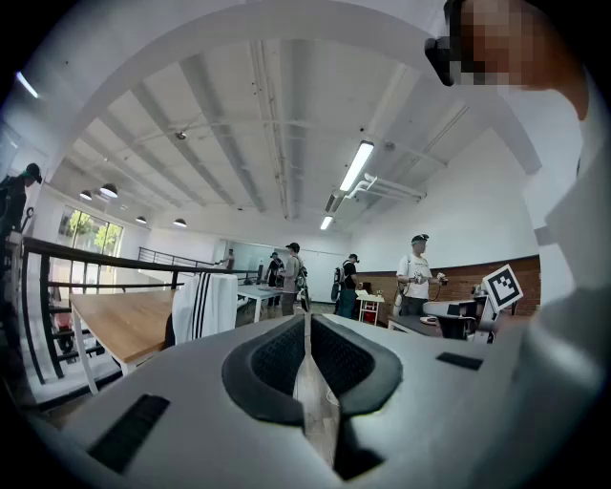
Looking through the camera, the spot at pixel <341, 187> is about 2.711 m away.
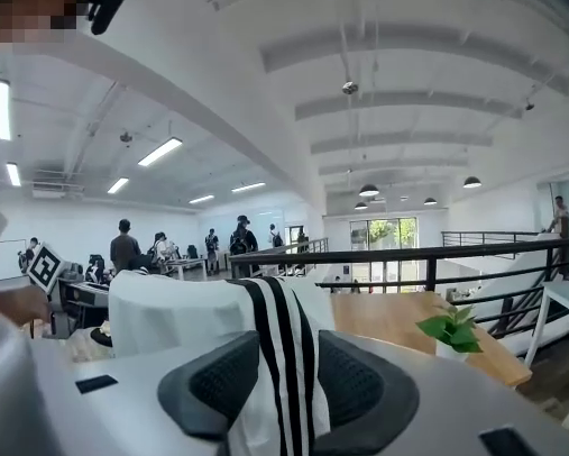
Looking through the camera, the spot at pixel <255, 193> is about 6.512 m away.
